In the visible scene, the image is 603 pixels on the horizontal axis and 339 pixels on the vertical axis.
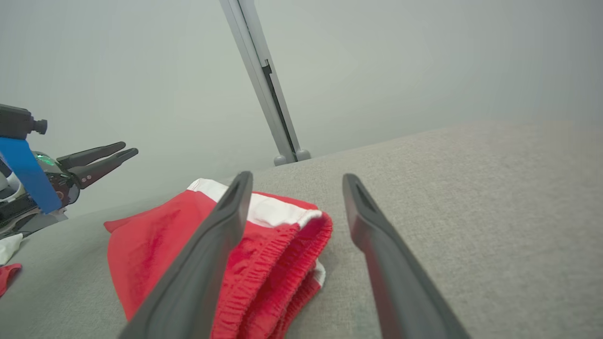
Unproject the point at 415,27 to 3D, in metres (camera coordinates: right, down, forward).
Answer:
(0.250, -0.303, 0.492)

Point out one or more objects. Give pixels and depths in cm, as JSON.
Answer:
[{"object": "elastic waistband", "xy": [268, 263], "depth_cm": 14.4}]

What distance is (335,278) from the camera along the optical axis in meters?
0.18

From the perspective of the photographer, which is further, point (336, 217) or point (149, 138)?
point (149, 138)

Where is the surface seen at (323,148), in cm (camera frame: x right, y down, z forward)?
(6.6, -5.4, 66.2)

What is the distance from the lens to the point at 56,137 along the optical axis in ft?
2.28

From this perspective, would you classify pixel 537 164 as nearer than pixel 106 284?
Yes

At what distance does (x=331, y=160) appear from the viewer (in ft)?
1.12

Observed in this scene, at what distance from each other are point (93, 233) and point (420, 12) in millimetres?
740

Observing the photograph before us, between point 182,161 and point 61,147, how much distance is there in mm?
411

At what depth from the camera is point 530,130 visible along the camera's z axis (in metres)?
0.27

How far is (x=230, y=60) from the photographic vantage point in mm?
550

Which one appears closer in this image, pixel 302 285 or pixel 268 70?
pixel 302 285

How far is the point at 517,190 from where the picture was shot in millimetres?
198

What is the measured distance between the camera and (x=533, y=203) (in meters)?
0.18

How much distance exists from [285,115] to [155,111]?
1.182ft

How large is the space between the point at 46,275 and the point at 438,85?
0.80 meters

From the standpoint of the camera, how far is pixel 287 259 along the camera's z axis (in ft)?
0.54
